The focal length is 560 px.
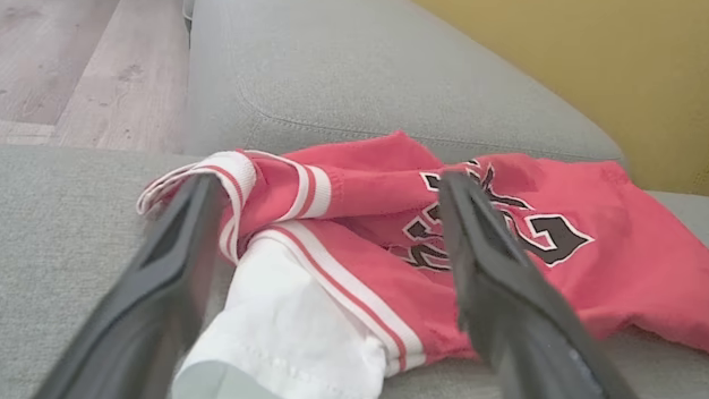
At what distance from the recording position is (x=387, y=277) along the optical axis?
0.253 metres

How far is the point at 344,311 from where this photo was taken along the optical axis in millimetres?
233

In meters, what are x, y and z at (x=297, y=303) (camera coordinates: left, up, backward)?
(0.022, -0.039, -0.213)

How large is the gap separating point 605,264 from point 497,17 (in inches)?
37.28

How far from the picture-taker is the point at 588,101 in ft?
2.951

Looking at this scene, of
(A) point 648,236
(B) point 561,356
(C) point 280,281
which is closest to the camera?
(B) point 561,356

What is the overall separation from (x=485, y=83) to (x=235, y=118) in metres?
0.381

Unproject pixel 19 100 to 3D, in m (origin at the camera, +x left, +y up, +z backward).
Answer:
(0.744, 0.219, -1.171)

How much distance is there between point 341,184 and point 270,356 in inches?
3.56

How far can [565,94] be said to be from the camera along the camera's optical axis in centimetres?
95.0

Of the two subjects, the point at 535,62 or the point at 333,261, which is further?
the point at 535,62

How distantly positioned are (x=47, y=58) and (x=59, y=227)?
54.02 inches

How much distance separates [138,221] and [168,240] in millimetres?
225

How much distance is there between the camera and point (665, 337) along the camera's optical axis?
281 millimetres

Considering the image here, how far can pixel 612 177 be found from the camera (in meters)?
0.488

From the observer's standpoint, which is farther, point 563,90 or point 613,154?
point 563,90

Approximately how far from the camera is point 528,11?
1.069 metres

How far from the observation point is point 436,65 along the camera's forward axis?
0.813m

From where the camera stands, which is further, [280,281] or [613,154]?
[613,154]

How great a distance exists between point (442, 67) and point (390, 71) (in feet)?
0.404

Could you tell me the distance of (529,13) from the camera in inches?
42.12

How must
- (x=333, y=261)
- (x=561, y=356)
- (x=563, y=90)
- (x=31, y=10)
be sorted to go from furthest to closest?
1. (x=31, y=10)
2. (x=563, y=90)
3. (x=333, y=261)
4. (x=561, y=356)

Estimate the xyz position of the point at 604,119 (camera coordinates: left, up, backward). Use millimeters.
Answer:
(-385, 125, -866)
